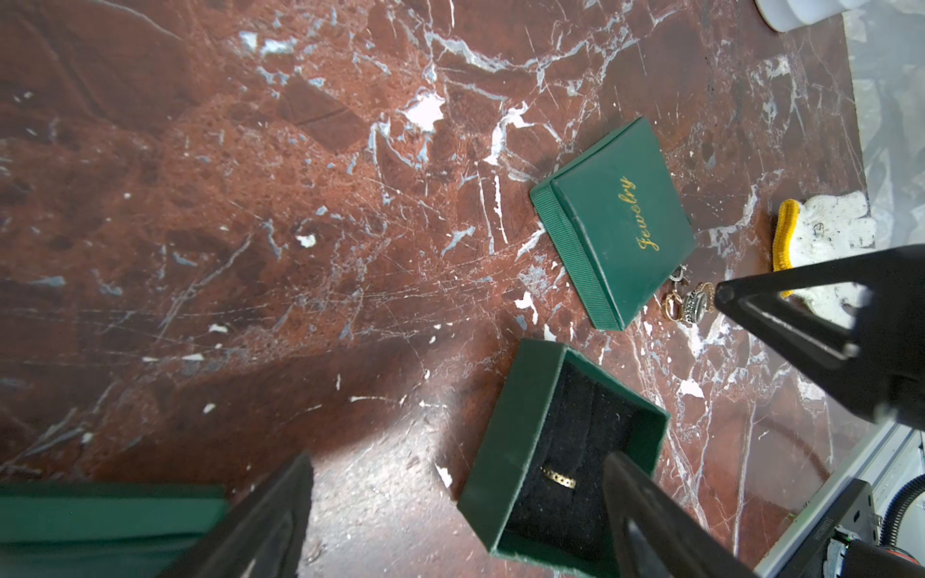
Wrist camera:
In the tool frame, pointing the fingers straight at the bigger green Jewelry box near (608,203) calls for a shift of 78 millimetres right and 48 millimetres up.
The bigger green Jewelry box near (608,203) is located 142 millimetres from the end effector's fingertips.
